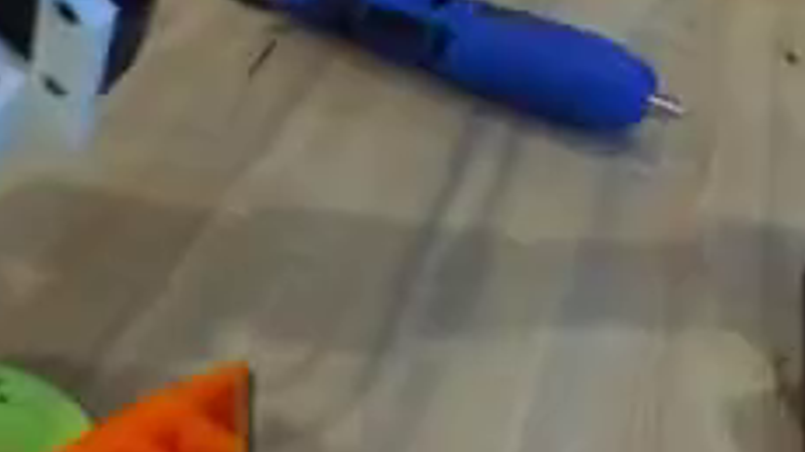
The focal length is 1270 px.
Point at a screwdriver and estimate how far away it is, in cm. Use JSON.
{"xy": [516, 57], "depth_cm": 62.6}
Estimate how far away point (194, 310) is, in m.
0.48
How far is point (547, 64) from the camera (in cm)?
62.1
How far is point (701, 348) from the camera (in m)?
0.50
